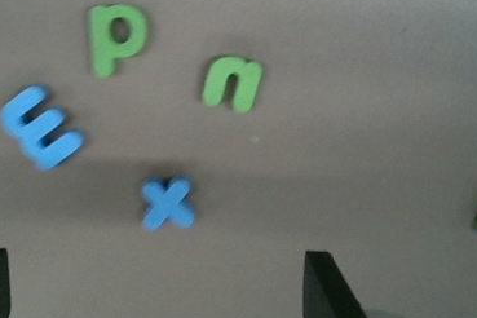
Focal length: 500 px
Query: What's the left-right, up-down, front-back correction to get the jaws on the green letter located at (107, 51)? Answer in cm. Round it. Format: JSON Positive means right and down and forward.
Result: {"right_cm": -3, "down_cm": -7, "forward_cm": 7}
